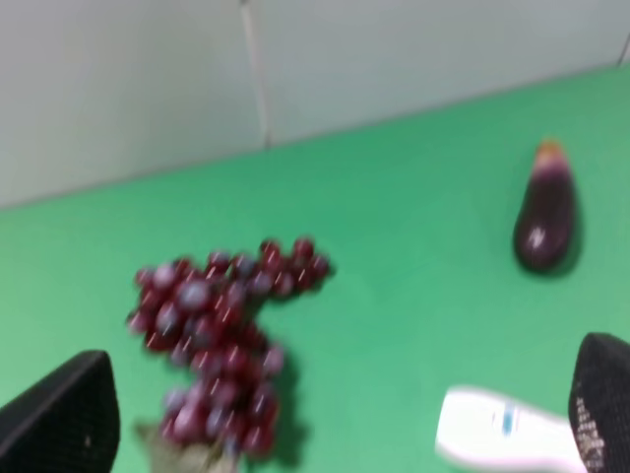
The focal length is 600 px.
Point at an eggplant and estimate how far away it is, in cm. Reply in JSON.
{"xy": [543, 211], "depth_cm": 38.3}
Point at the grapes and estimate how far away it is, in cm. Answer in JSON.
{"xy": [212, 336], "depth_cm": 32.5}
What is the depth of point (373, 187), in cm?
48.0
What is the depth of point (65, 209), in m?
0.484
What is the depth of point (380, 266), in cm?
40.6
